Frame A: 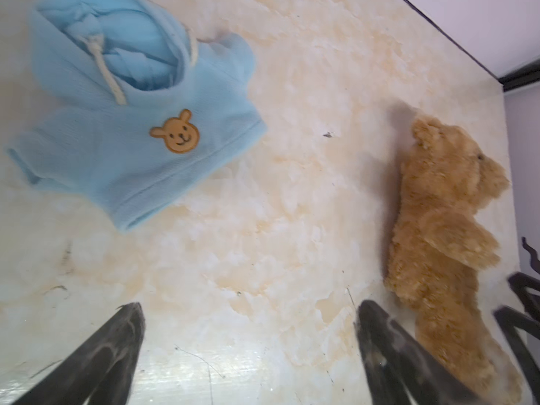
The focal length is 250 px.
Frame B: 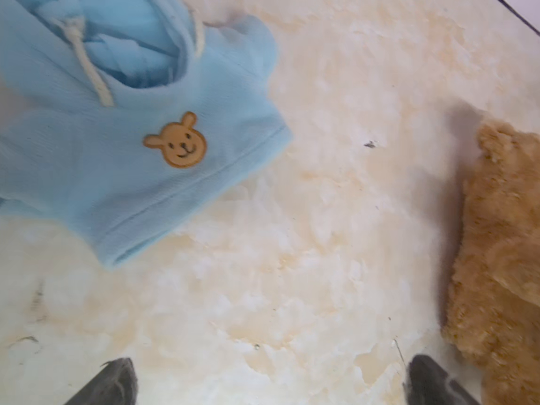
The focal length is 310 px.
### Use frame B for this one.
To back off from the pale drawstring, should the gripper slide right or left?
Right

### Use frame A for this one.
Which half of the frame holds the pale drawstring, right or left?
Left

